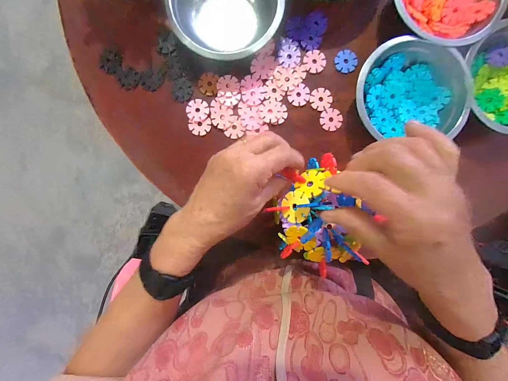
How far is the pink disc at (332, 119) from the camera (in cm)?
31.6
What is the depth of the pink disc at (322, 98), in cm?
31.5
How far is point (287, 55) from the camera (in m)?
0.308
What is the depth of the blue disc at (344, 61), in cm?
31.4
